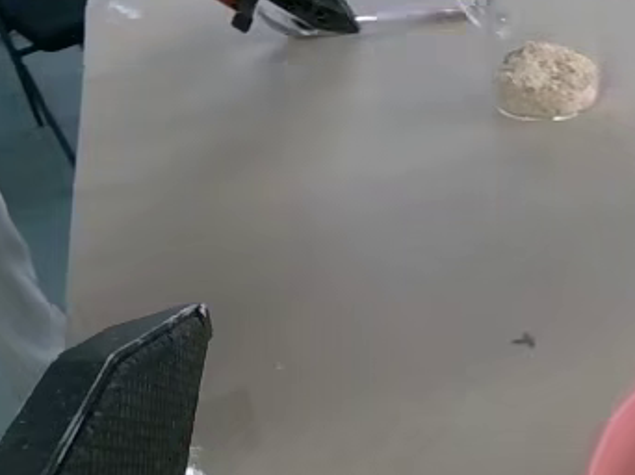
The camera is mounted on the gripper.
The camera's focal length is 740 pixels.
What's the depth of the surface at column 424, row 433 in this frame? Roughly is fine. 0.24 metres
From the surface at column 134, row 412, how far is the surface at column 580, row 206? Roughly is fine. 0.28 metres
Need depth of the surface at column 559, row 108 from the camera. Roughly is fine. 0.37 metres
